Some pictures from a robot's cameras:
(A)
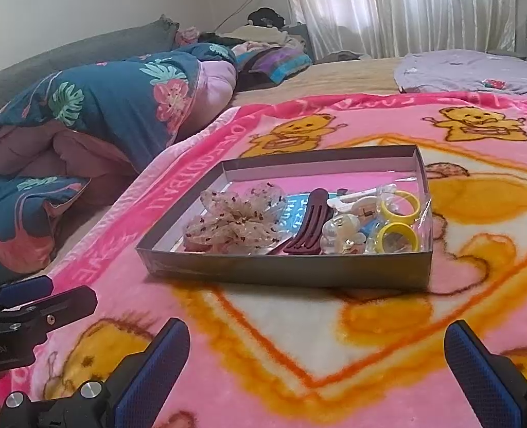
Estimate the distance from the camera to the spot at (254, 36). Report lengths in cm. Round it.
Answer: The range from the camera to the spot at (254, 36) is 221cm.
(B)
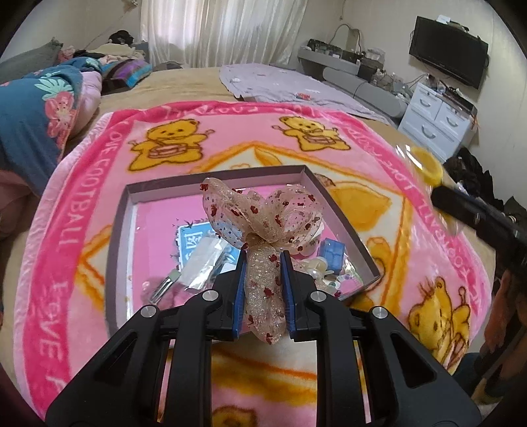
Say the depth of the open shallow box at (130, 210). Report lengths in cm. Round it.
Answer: The camera is separated from the open shallow box at (130, 210) by 26cm.
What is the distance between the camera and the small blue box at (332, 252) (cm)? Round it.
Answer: Relative to the camera, the small blue box at (332, 252) sits at a depth of 24cm.
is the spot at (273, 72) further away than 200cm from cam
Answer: nope
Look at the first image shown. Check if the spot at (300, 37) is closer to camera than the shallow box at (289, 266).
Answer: nope
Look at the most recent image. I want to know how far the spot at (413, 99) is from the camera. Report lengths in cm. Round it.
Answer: In camera coordinates, the spot at (413, 99) has a depth of 111cm.
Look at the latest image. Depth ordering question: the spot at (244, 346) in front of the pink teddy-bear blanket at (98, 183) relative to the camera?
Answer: yep
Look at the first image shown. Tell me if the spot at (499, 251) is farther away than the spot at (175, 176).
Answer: nope
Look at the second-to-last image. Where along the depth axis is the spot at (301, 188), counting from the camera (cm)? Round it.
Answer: The depth at the spot at (301, 188) is 43cm.
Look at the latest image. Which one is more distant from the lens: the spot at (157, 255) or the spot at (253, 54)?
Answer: Between the spot at (157, 255) and the spot at (253, 54), the greater distance from the camera belongs to the spot at (253, 54).
